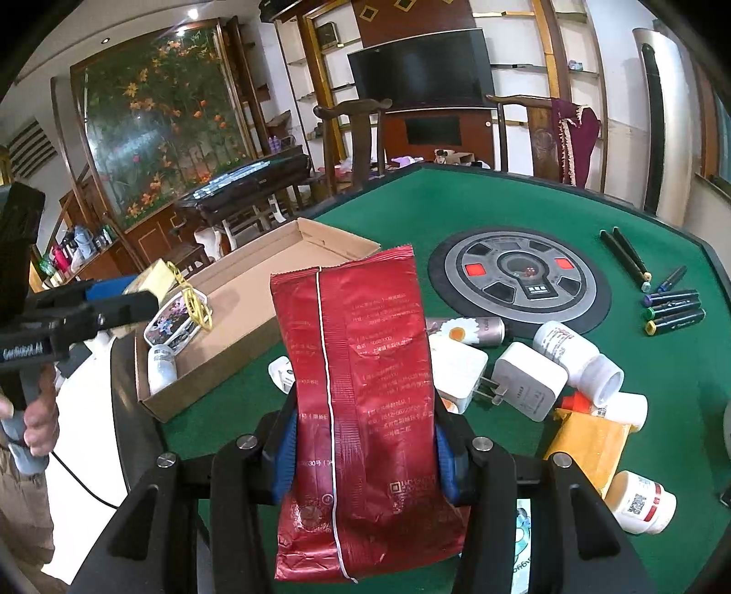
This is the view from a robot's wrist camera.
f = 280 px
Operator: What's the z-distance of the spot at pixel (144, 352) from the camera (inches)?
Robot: 10.4 in
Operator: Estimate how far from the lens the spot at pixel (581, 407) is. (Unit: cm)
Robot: 13.6 cm
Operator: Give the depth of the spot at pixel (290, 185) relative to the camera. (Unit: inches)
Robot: 69.4 in
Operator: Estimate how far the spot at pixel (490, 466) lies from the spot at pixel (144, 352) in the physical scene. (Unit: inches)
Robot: 14.2 in
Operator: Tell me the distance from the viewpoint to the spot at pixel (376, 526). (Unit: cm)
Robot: 7.8 cm
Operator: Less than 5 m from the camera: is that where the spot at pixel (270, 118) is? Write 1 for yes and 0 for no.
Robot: 1
